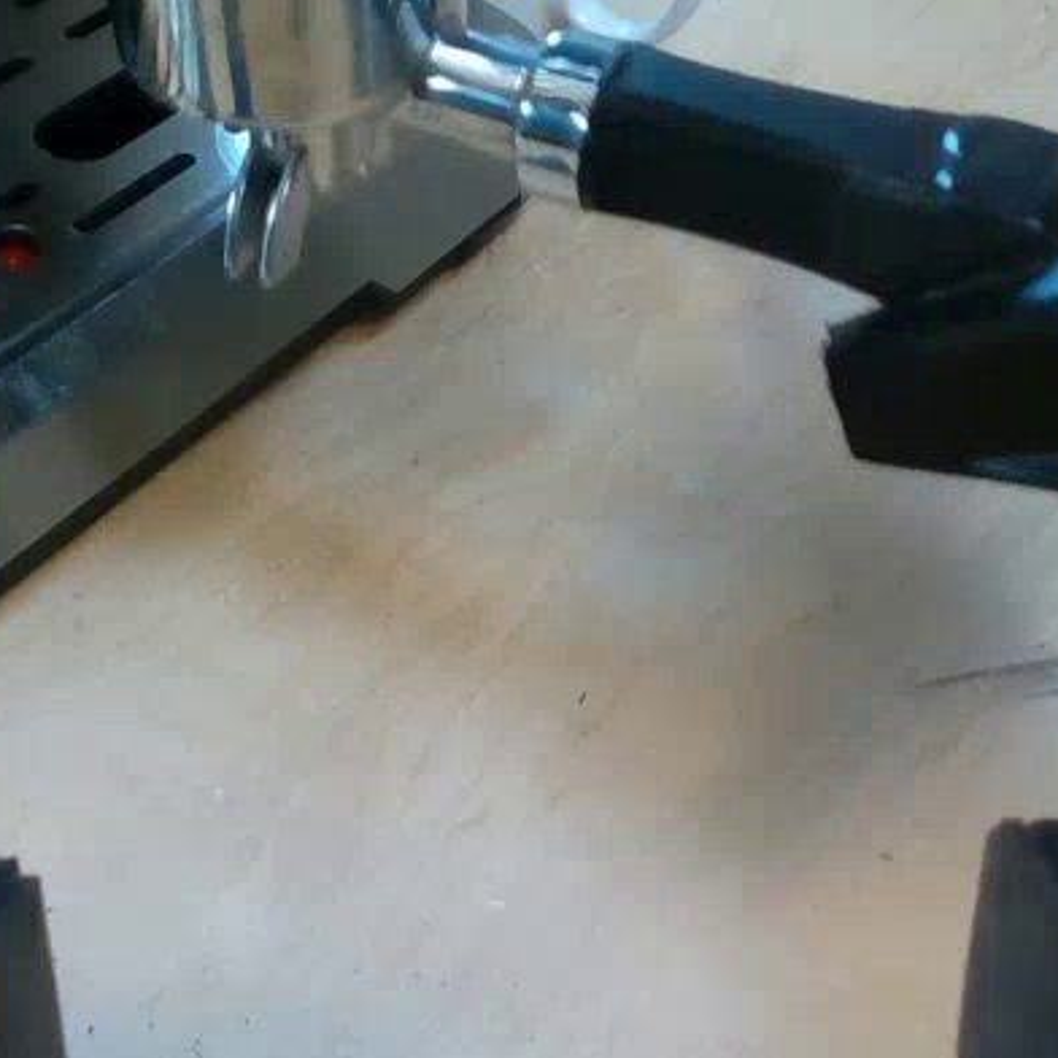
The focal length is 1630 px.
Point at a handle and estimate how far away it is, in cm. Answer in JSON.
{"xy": [886, 201], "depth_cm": 23.2}
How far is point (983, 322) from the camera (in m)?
0.223
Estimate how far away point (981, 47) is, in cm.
56.2
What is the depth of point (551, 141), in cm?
25.3
